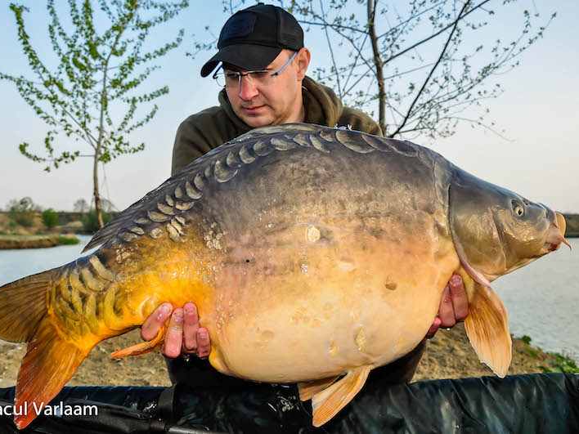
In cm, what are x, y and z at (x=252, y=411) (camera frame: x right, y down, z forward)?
(-12, 62, 137)

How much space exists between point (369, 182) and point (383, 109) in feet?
8.72

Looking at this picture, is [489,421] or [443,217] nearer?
[443,217]

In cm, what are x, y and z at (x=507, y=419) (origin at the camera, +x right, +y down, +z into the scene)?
(69, 64, 138)

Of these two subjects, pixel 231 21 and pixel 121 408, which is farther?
pixel 231 21

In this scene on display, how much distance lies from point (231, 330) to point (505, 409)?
38.6 inches

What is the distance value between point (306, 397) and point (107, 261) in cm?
62

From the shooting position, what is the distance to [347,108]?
7.58ft

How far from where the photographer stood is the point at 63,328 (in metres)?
1.01

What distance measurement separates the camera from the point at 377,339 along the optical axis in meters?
0.99

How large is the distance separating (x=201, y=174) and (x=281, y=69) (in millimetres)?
916

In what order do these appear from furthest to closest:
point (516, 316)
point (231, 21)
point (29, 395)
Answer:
point (516, 316) → point (231, 21) → point (29, 395)

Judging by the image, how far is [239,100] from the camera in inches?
72.1

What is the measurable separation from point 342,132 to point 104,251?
2.11ft

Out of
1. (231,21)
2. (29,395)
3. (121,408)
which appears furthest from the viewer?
(231,21)

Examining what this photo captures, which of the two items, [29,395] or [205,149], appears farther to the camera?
[205,149]

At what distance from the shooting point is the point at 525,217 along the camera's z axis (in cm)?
109

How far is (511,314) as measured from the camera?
4.90 m

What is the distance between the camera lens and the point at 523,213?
3.57 ft

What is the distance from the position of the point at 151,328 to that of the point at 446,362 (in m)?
2.57

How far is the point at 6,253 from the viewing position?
8139 millimetres

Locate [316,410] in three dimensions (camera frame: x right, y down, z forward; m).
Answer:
(0.06, 0.47, 1.04)

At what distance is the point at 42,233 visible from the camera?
10703 mm
